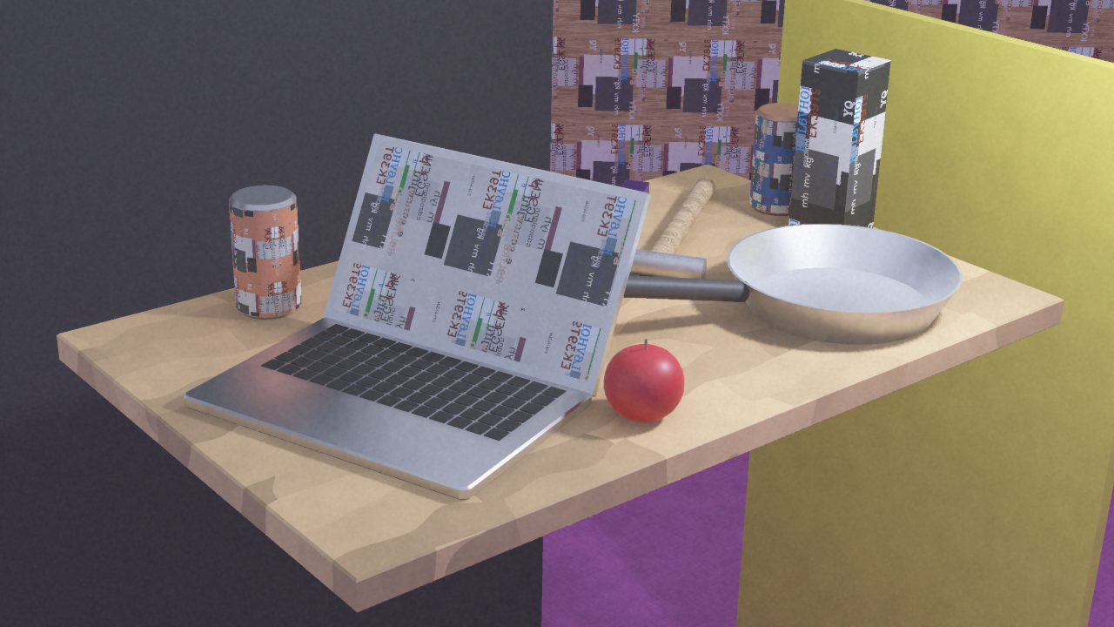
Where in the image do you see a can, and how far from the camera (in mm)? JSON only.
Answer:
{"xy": [265, 252], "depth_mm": 1583}

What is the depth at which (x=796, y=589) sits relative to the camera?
2357mm

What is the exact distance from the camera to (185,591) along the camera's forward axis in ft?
7.24

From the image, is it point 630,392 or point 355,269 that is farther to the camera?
point 355,269

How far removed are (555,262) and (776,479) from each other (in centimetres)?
94.7

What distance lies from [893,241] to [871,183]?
118 millimetres

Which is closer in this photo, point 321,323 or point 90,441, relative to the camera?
point 321,323

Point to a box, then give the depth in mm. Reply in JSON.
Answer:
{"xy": [839, 138], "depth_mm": 1784}

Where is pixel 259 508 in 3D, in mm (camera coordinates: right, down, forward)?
(-239, 157, 1299)

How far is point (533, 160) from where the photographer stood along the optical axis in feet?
7.71

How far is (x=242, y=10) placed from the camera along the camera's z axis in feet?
6.46

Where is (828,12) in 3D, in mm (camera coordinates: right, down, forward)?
(343, -381, 2040)

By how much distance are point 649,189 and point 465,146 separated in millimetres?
369

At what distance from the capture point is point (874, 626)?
224.8 cm

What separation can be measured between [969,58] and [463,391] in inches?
31.67

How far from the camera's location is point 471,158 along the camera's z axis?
154.7 centimetres

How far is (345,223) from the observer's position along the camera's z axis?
217.2 centimetres

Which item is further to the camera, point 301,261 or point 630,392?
point 301,261

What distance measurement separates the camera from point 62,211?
190.6 cm
